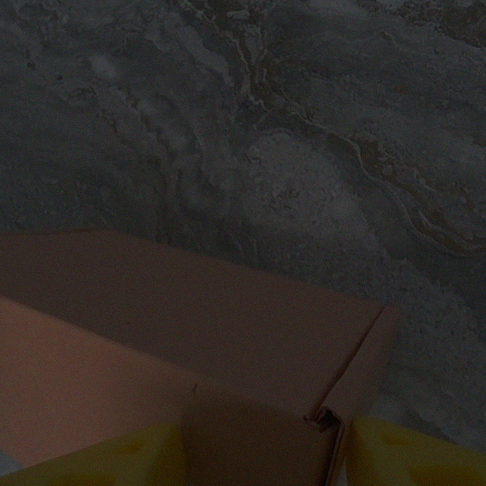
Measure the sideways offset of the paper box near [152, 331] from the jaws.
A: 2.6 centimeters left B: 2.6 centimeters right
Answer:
A
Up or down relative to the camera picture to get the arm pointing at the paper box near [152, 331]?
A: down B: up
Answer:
B
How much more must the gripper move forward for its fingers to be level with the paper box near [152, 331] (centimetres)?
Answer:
2.2 centimeters
